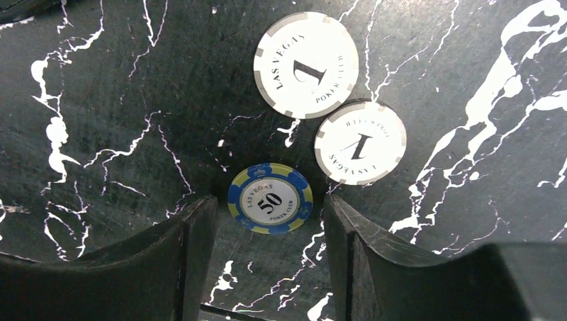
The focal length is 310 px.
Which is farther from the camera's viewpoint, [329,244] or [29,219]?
[29,219]

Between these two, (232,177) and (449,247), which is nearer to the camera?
(232,177)

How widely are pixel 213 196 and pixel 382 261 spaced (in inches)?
3.77

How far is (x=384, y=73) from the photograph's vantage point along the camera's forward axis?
0.121 m

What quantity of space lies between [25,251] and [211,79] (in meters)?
0.149

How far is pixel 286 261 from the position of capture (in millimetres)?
174

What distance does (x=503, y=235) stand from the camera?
0.544 feet

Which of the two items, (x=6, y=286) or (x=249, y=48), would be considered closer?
(x=6, y=286)

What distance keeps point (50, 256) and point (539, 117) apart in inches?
10.06

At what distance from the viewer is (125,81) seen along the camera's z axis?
0.122m

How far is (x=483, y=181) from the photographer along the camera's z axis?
148mm

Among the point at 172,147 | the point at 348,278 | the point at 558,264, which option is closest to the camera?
the point at 558,264

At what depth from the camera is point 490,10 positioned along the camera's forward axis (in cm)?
11.0

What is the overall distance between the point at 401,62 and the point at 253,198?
87 mm

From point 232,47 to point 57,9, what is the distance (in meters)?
0.063

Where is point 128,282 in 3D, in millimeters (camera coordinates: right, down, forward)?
(-33, 26, 64)

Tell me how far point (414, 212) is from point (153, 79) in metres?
0.137

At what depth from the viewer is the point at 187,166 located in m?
0.142

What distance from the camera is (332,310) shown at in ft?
0.649

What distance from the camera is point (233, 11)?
0.360 feet

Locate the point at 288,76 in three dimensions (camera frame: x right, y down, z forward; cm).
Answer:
(0.2, -3.2, 11.9)

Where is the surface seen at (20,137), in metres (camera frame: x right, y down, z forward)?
(-0.115, -0.010, 0.134)

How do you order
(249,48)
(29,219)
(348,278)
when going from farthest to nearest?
(29,219)
(249,48)
(348,278)
